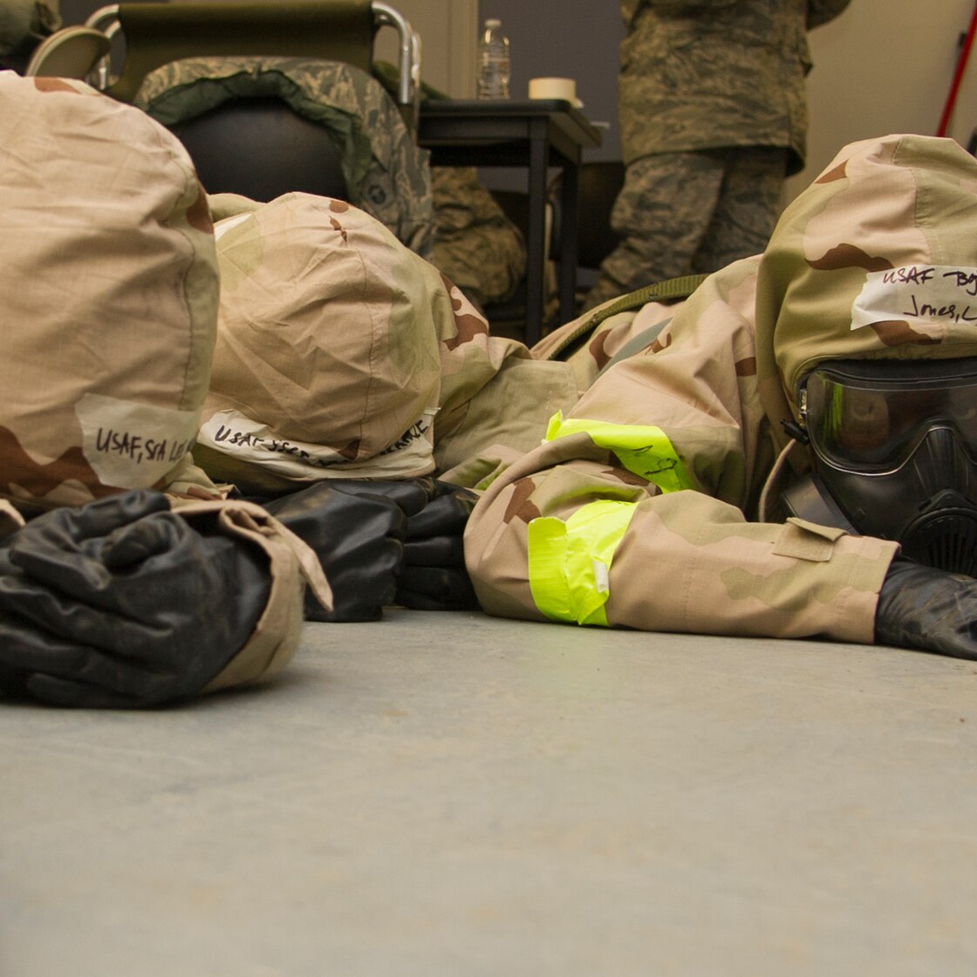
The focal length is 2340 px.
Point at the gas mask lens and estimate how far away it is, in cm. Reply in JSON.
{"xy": [918, 407], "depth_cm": 181.2}
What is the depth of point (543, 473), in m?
1.881
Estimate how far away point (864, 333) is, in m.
1.798
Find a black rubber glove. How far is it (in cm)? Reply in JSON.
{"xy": [110, 604], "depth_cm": 140.0}
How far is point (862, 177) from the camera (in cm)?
185.7
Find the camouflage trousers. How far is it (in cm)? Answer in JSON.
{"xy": [690, 216], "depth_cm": 345.7}
